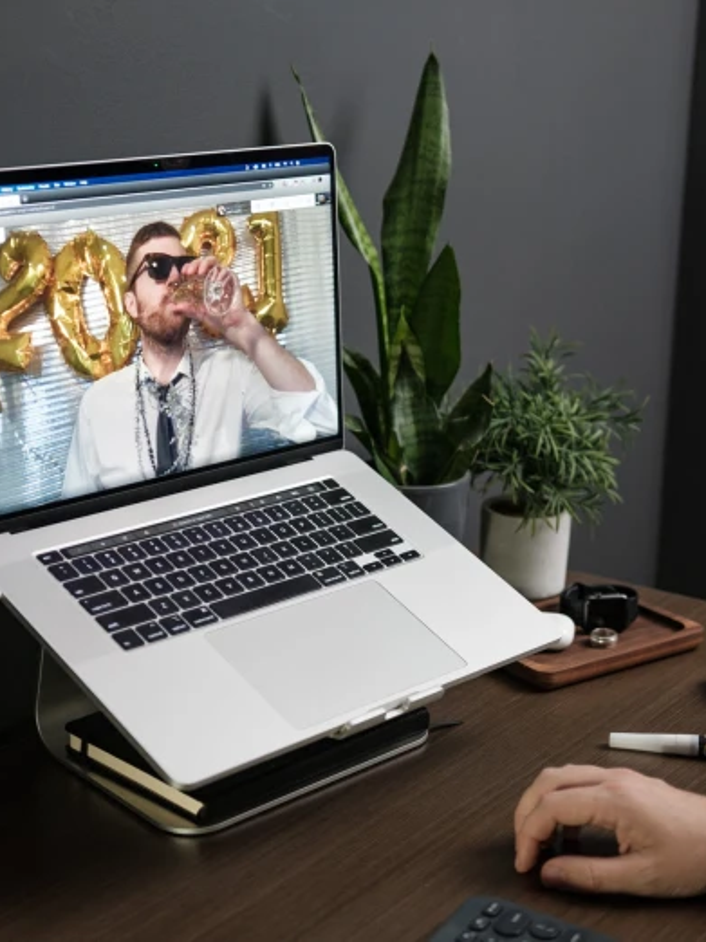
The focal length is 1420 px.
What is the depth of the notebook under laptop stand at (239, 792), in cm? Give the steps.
Opposite edges: (36, 687), (422, 746)
Real size: about 30.3 cm
Size in pixels = sqrt((422 - 36)^2 + (746 - 687)^2) = 390 px
Distance = focal length * real size / size in pixels = 1420 * 30.3 / 390 = 110.3 cm
